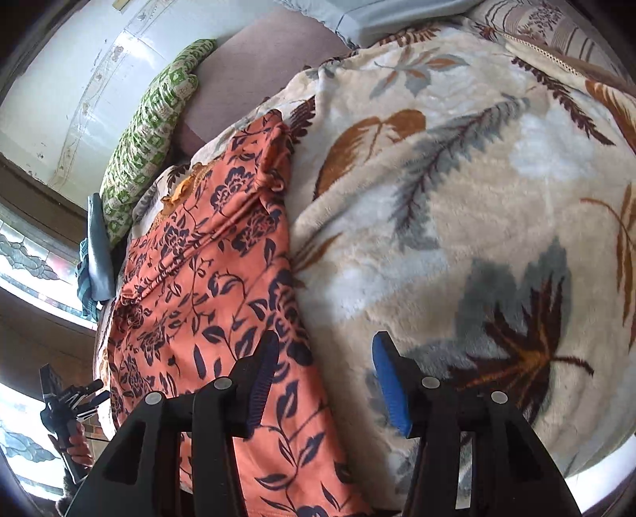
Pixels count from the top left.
The surface at (249, 473) and the surface at (399, 165) differ in depth, and the closer of them is the surface at (249, 473).
Of the blanket located at (456, 198) and the surface at (237, 109), the camera is closer to the blanket located at (456, 198).
As far as I can tell, the surface at (325, 355) is 15.5 cm from the camera.
The range from the camera to the surface at (443, 132) is 16.1 cm.
